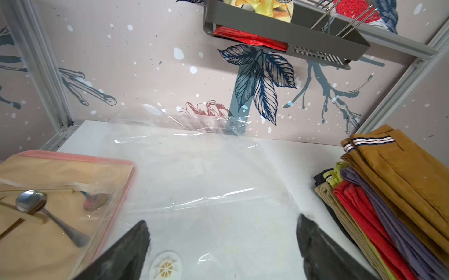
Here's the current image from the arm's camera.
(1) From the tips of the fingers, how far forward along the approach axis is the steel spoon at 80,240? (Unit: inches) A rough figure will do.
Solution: 4 inches
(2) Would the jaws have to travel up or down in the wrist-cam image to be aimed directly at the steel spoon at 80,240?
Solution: Down
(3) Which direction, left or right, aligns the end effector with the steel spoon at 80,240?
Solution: Left
